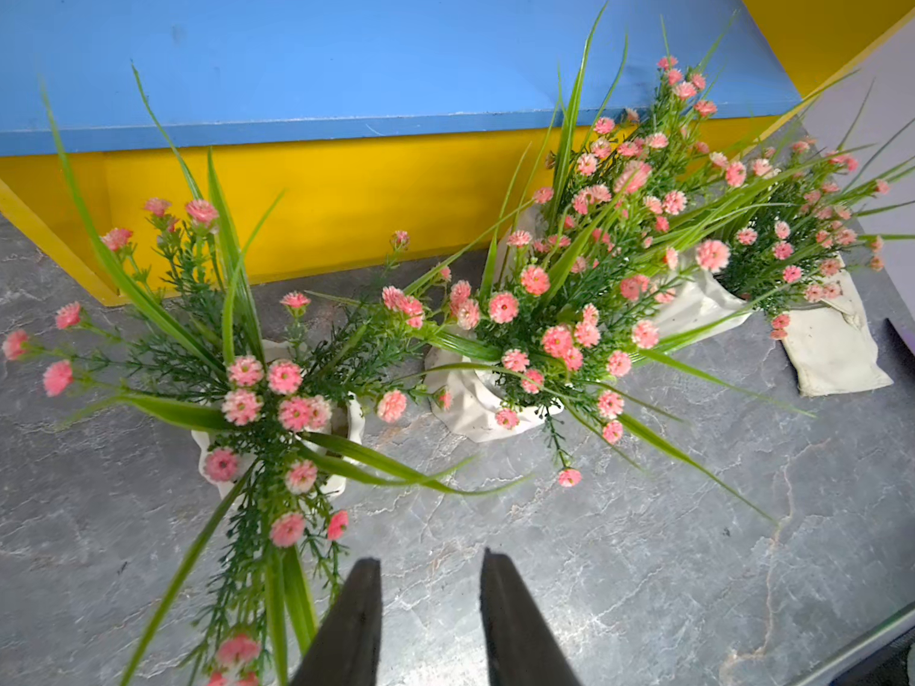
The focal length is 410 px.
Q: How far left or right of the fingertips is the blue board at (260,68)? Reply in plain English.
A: The lateral offset of the blue board at (260,68) from the gripper fingertips is 0.077 metres left.
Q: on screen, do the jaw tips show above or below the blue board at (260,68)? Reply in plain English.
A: In the image, the jaw tips are below the blue board at (260,68).
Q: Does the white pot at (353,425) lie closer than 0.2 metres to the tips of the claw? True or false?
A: true
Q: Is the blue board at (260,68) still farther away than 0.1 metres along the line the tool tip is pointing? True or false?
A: true
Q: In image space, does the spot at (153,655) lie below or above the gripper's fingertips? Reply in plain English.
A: In the 2D image, the spot at (153,655) is below the gripper's fingertips.
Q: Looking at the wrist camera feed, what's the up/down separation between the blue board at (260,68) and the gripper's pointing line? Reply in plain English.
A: The up/down move of the end effector in its own frame that lines it up with the blue board at (260,68) is 0.113 metres up.
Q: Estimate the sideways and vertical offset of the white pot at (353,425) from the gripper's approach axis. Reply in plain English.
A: To center the white pot at (353,425) on the tool axis, the gripper moves 0.038 metres left and 0.042 metres down.
